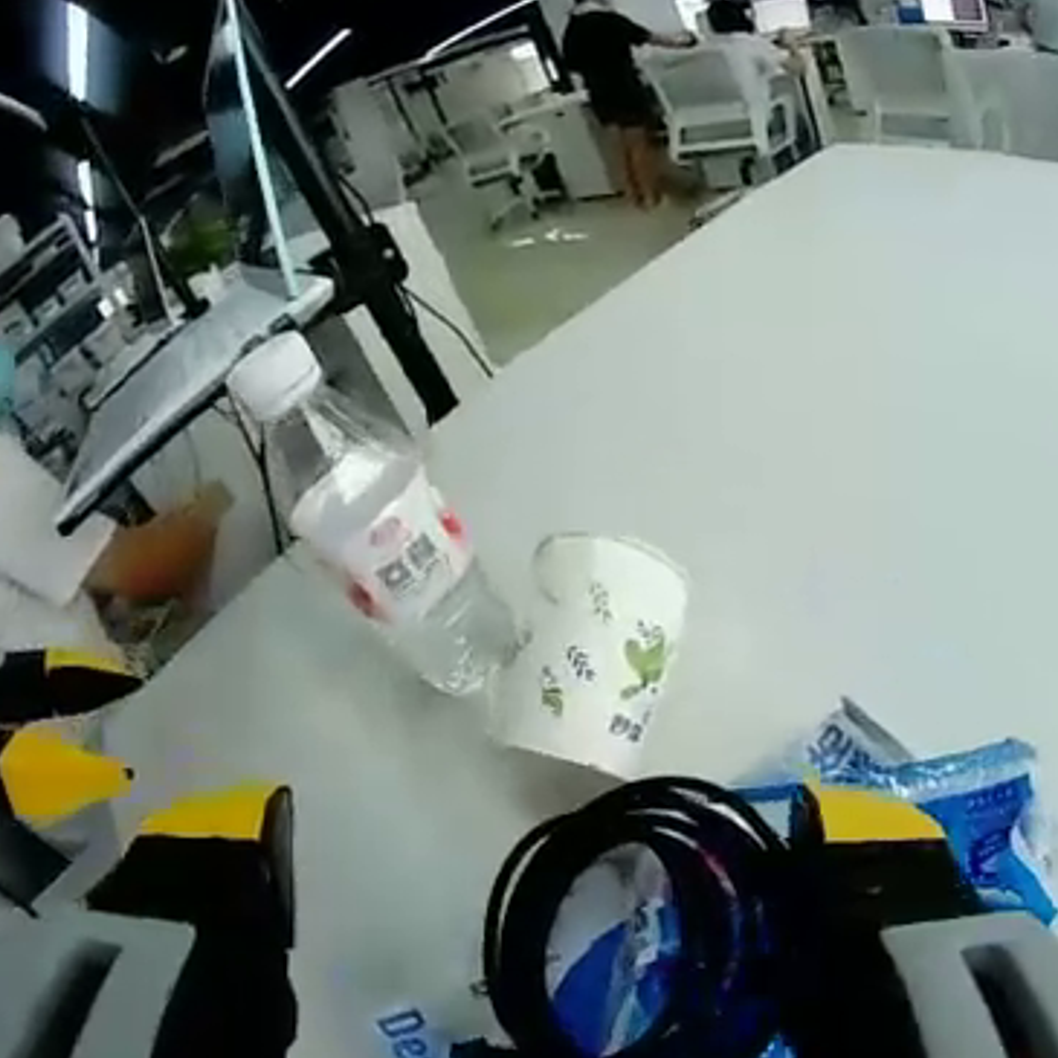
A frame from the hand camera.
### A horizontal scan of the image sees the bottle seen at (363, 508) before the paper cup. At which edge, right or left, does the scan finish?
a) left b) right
b) right

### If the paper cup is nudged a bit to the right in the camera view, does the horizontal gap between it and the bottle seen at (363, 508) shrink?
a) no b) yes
a) no

